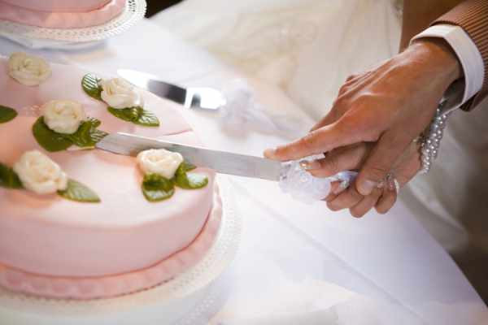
please estimate depth for the white ribbon on knife handle at x=310, y=182
[millimetres] Answer in a sentence.
Measured from the camera, the white ribbon on knife handle at x=310, y=182 is 903 mm away.
How far away from the viewer does the spot at x=486, y=12 sit in millimetres? Answer in a sentence.
The camera is separated from the spot at x=486, y=12 by 934 mm.
How much further away from here is the spot at x=477, y=188 than the spot at x=363, y=170 in millimetres? Answer in a sentence.
Measured from the camera, the spot at x=477, y=188 sits behind the spot at x=363, y=170 by 222 mm.
How far from the camera would you say the pearl bracelet is in millimetres? Answer in a sentence.
The pearl bracelet is at a depth of 971 mm.
Depth of the white shirt cuff from the viewer in millimetres? Answer in a sentence.
The white shirt cuff sits 927 mm from the camera.
What's the camera's distance to the spot at x=89, y=86 in millimetres? Answer in a sentence.
Looking through the camera, the spot at x=89, y=86 is about 914 mm away.
